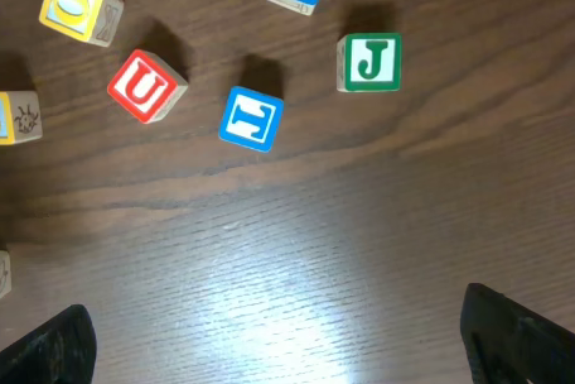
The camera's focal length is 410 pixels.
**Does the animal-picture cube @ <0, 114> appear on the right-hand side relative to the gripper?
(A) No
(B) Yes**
A

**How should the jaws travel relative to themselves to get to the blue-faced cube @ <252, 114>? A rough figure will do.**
Left by 0 in, up by 0 in and forward by 6 in.

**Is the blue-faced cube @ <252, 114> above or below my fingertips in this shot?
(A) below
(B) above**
B

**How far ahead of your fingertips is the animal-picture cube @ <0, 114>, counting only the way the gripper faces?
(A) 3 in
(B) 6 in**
B

